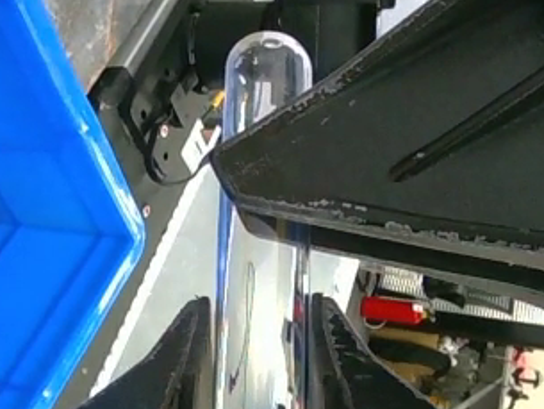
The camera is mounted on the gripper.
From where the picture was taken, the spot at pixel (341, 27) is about 42.2cm away.
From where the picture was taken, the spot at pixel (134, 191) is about 45.4cm away.
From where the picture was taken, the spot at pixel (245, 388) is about 12.4cm away.
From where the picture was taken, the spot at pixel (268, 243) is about 14.1cm away.
